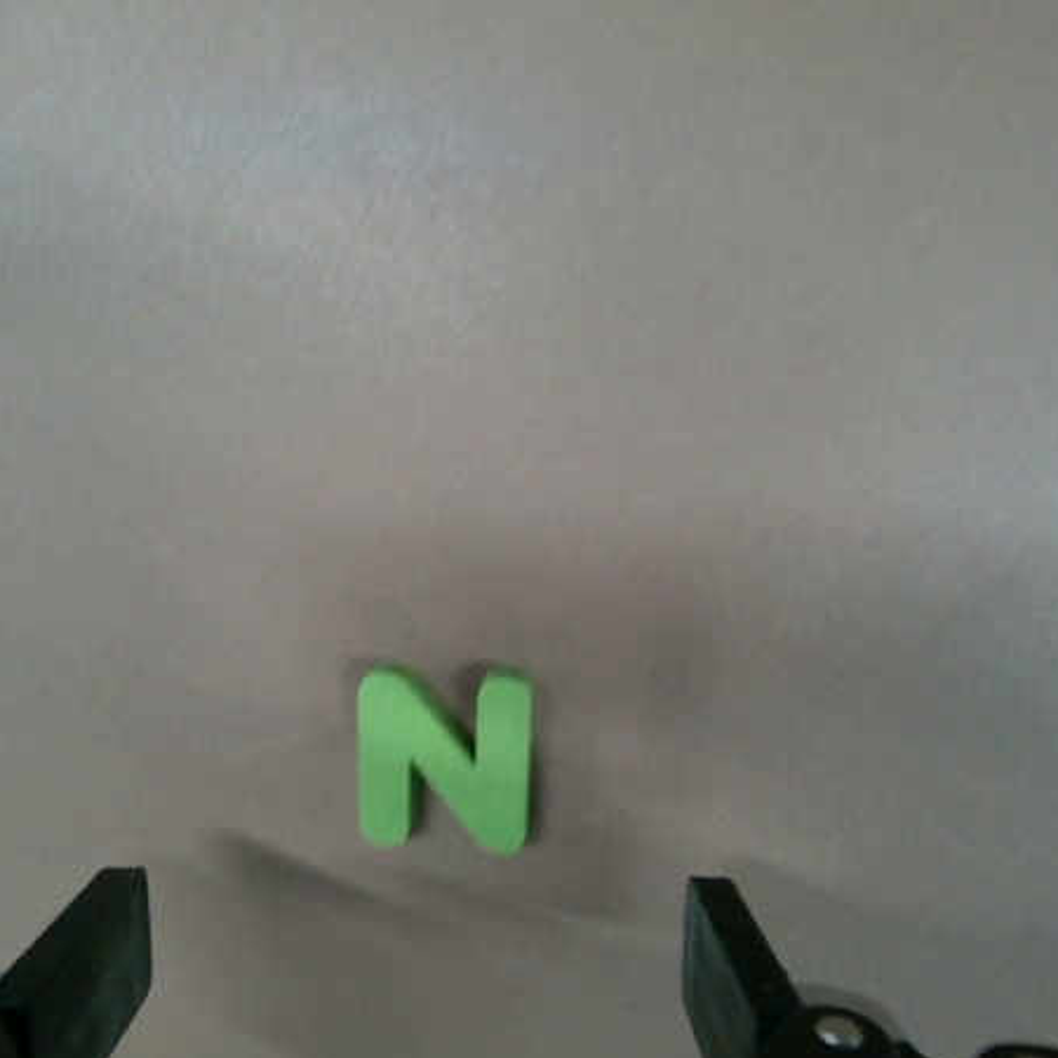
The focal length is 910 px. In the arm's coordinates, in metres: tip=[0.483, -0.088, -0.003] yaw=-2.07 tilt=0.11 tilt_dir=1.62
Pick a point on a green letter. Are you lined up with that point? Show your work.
Green letter: pixel (412, 741)
Going straight down, the gripper lands at: (423, 902)
Offset right in the image ≈ 0.001 m
Offset up in the image ≈ 0.034 m
Image right, in the arm's axes = (cos(yaw), sin(yaw)) = (cos(-2.07), sin(-2.07)) = (-0.479, -0.878)
Image up, in the arm's axes = (-sin(yaw), cos(yaw)) = (0.878, -0.479)
Move = offset right × image right + offset up × image up = 0.001 × (-0.479, -0.878) + 0.034 × (0.878, -0.479) = (0.029, -0.017) m
Target = tip + move = (0.483, -0.088) + (0.029, -0.017) = (0.512, -0.105) m
Length of the move = √(0.029² + (-0.017)²) = 0.034 m
Lined up (within 0.02 m)? 0.034 ≥ 0.02, so no
